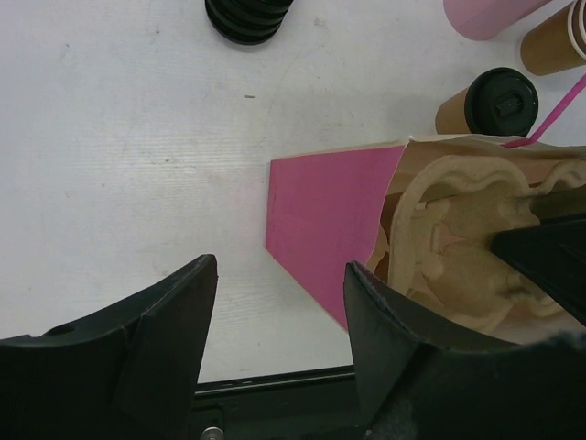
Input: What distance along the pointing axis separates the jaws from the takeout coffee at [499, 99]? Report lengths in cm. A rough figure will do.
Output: 27 cm
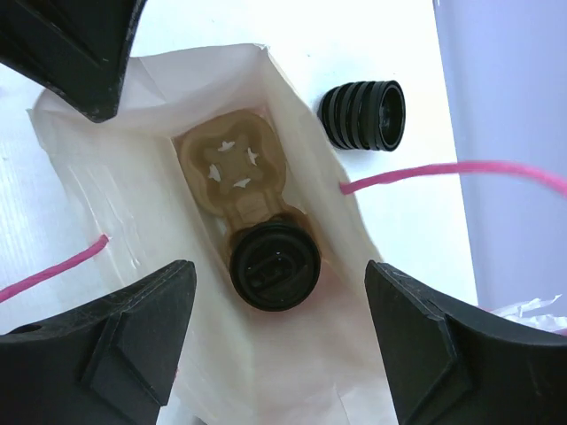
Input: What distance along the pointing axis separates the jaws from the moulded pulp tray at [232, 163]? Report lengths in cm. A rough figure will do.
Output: 22 cm
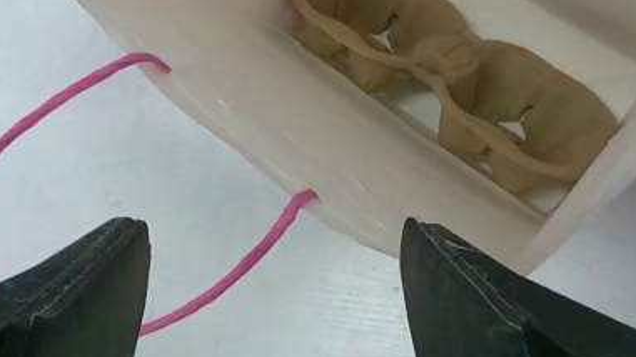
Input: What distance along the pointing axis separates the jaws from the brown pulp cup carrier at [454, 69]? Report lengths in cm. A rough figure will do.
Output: 20 cm
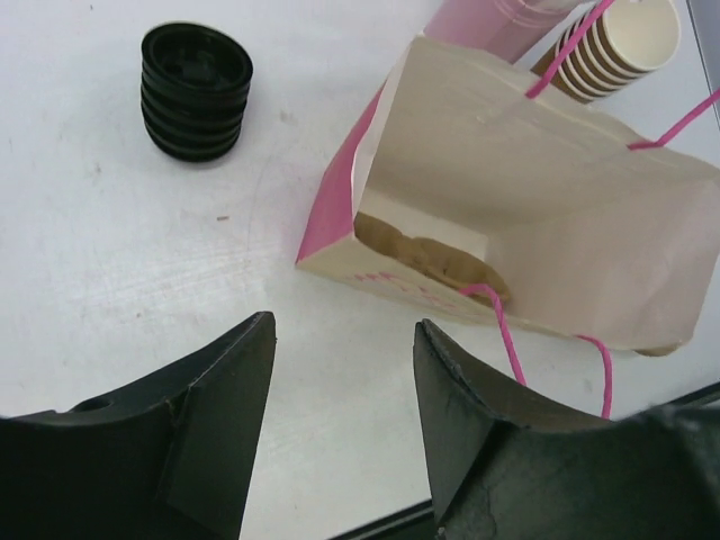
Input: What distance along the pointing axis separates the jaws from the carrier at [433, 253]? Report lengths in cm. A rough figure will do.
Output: 25 cm
